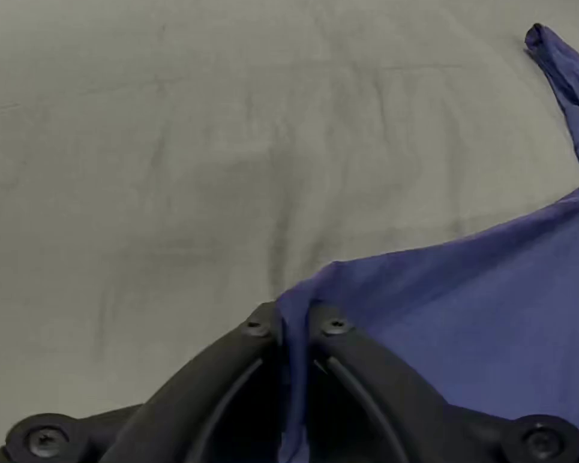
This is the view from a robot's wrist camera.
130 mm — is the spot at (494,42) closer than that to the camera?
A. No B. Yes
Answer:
A
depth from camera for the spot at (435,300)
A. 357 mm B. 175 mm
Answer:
B
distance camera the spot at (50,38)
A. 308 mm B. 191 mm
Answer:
A
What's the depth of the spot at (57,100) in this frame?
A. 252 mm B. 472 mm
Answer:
A
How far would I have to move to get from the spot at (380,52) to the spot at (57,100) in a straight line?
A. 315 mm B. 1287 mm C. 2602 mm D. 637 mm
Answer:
A
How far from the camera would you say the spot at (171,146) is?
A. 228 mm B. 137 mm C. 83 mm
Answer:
A
